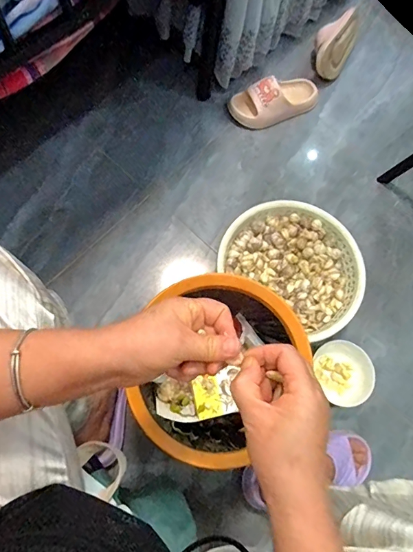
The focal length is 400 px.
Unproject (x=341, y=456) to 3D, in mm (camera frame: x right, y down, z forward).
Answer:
(245, 328, 733)

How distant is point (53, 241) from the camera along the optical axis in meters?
0.894

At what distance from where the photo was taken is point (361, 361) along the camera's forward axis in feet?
2.702

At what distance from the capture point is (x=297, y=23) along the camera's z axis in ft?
3.511

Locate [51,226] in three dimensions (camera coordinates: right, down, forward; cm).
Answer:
(-35.2, -11.2, 90.2)

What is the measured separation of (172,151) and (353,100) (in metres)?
0.512

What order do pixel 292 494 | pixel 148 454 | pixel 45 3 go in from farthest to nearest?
pixel 148 454 → pixel 45 3 → pixel 292 494

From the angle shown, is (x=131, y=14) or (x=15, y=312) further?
(x=131, y=14)

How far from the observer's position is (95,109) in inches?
38.62

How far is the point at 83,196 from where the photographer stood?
93.5 cm

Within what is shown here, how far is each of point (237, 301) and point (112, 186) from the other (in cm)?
46.2

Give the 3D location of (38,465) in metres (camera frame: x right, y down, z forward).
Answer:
(-0.170, 0.191, 0.407)

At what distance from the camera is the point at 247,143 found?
0.997 meters

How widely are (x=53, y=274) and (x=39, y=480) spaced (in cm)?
53.4

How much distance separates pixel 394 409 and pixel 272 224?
0.455 meters

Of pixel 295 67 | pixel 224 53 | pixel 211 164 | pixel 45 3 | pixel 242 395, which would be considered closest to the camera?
pixel 242 395

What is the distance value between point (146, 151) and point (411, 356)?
0.763 metres

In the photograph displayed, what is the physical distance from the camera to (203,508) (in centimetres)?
73.2

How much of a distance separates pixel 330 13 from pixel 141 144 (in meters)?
0.725

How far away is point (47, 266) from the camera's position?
2.871 ft

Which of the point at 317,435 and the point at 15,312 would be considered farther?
the point at 15,312

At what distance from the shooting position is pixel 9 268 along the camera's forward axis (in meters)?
0.418

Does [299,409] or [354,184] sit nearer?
[299,409]
